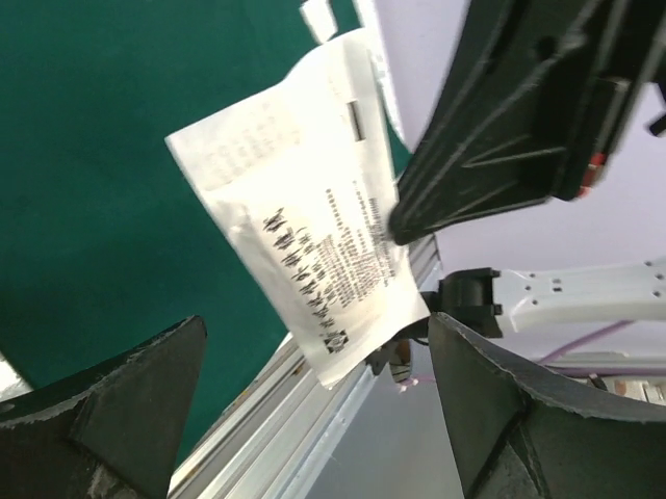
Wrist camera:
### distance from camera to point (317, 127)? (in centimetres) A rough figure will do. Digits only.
11

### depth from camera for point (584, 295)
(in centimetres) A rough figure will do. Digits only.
42

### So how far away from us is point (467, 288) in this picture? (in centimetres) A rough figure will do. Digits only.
49

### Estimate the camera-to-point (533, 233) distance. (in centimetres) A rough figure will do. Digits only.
74

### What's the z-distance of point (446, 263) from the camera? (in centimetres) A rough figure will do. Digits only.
83

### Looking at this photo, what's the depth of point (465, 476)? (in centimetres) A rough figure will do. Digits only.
11

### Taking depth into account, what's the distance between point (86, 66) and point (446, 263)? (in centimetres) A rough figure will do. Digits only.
72

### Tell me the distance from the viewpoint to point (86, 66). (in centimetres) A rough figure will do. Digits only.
23

